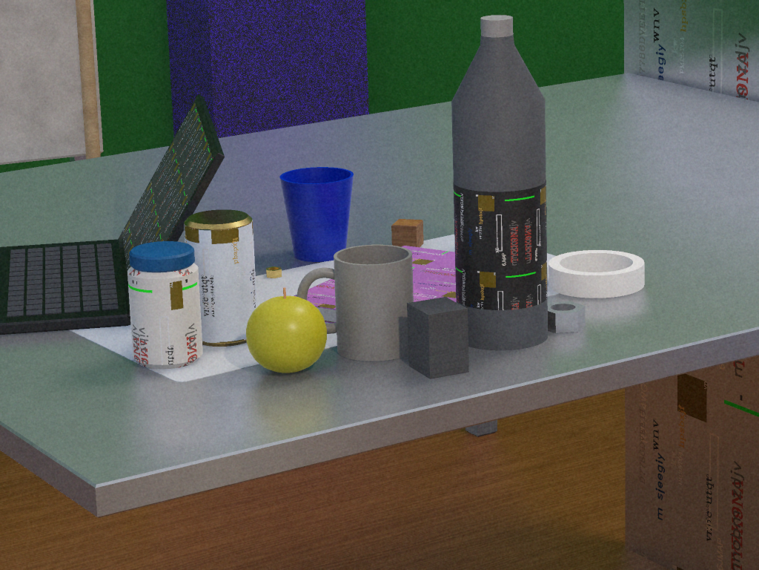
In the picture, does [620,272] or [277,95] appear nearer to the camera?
[620,272]

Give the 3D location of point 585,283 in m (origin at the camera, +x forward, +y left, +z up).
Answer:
(2.339, -0.210, 0.002)

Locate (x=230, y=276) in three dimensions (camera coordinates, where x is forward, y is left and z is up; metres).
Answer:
(2.201, 0.143, 0.008)

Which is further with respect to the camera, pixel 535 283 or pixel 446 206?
pixel 446 206

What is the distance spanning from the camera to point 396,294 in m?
2.15

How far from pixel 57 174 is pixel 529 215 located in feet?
3.24

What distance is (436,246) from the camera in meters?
2.56

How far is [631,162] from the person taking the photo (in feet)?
9.61

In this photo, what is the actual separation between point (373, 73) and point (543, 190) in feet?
9.81

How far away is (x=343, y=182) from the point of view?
97.94 inches

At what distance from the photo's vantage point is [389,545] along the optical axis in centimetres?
377.4

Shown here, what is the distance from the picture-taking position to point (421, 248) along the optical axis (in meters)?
2.49

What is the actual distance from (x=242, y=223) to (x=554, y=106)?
1.17m

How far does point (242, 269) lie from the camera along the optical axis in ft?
7.24

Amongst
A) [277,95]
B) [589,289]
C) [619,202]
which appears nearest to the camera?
[589,289]

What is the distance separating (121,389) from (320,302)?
275 millimetres

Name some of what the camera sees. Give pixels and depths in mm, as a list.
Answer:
- can (224, 273): 2199 mm

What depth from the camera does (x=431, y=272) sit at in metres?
2.40
